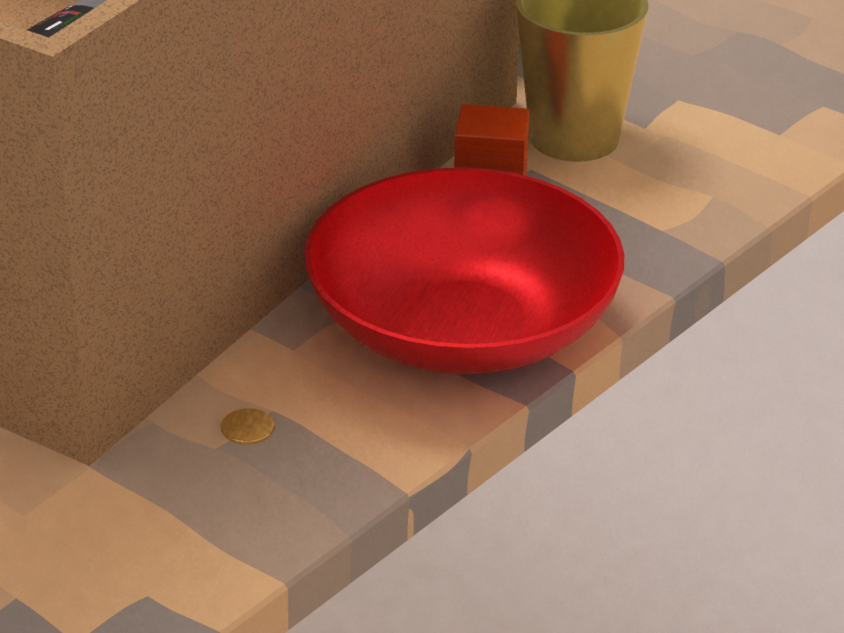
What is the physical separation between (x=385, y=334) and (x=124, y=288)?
127 millimetres

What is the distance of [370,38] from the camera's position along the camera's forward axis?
122.4 centimetres

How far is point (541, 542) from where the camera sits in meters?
2.353

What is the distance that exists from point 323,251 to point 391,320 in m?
0.050

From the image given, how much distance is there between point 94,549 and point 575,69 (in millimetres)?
404

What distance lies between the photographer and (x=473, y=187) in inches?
49.64

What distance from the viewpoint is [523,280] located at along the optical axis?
1243 millimetres

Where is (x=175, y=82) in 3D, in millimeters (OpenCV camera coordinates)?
(-112, -106, 1081)

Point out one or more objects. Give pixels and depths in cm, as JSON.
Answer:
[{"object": "cup", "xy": [578, 72], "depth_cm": 130.5}]

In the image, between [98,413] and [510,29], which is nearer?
[98,413]

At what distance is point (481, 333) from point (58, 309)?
0.233 metres

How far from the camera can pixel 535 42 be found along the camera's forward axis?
1.306 meters

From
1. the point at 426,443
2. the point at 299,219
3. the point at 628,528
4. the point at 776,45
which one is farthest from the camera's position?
the point at 628,528

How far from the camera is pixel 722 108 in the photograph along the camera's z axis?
1398 millimetres

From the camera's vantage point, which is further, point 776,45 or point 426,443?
point 776,45

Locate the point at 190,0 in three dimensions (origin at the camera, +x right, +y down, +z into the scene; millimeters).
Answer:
(-104, -142, 1070)

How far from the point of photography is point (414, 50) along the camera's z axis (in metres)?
1.270

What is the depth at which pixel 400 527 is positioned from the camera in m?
1.114
